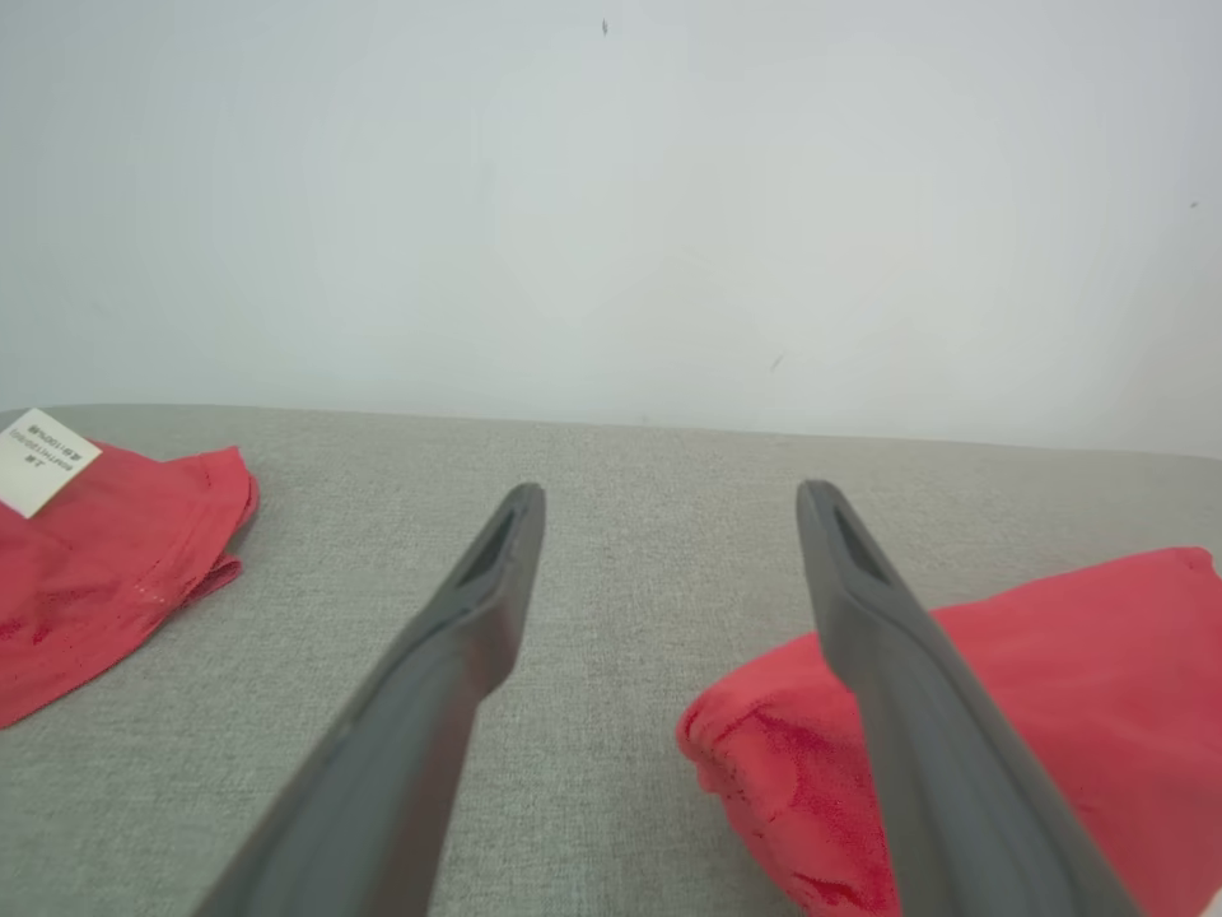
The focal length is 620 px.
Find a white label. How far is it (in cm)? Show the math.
Position in the image: (32, 460)
Edges: (3, 433), (55, 492)
Size in the image = √((55 − 3)² + (492 − 433)²) = 79 px
Actual size ≈ 2.8 cm
Depth = focal length × actual size / size in the image = 620 × 2.8 / 79 = 22.0 cm
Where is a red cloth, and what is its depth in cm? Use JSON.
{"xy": [4, 603], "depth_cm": 20.7}
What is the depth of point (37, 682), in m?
0.207
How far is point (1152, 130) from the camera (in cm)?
53.8
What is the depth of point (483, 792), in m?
0.203
